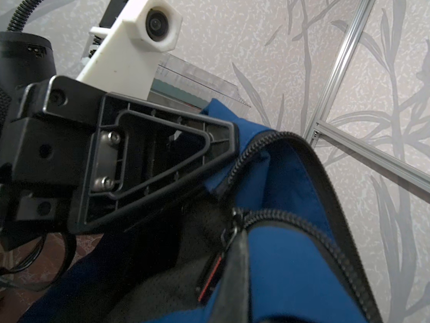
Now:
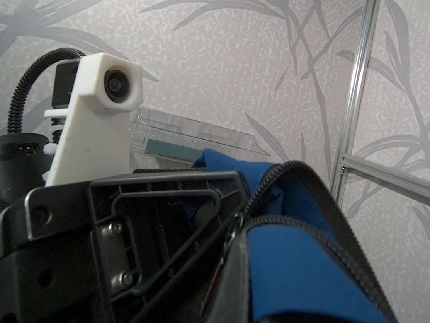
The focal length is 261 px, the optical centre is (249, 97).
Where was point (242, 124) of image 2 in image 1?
[227, 73]
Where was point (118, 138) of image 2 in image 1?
moved
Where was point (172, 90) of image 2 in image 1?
hidden
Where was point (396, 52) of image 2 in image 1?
[389, 31]
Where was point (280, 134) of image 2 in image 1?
[263, 89]
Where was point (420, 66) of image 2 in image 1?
[408, 49]
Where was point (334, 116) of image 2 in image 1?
[317, 83]
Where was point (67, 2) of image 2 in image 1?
out of view
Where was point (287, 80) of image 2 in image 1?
[278, 38]
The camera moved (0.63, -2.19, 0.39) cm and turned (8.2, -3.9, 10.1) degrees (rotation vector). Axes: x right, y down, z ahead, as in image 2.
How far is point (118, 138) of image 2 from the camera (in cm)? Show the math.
In image 1: it moved, so can't triangulate
Depth ≈ 17.0 cm
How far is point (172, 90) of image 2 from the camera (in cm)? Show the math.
In image 1: hidden, so can't triangulate
Depth ≈ 63.2 cm
